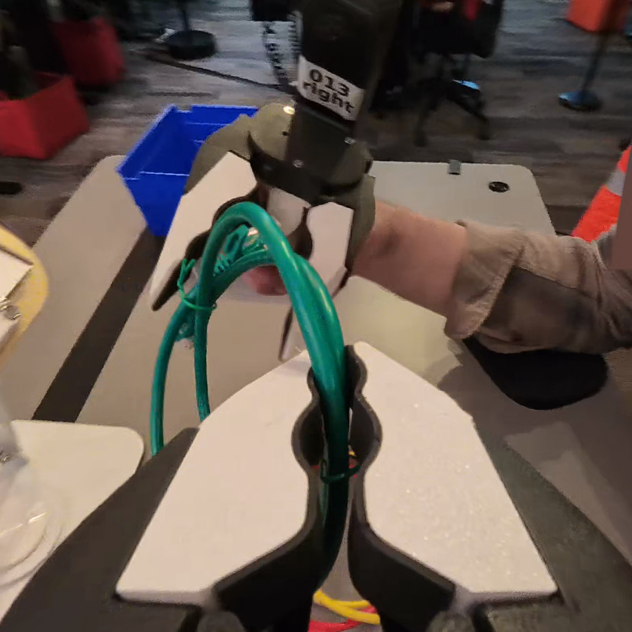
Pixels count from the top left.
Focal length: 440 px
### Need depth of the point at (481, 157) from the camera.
245.9 centimetres, roughly.

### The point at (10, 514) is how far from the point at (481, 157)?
It comes to 257.6 centimetres.

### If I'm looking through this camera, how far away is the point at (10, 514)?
Roughly 37.4 centimetres from the viewpoint.

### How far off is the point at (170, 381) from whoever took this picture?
That's 48.9 centimetres.

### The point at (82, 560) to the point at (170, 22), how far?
About 485.4 centimetres, straight-line.

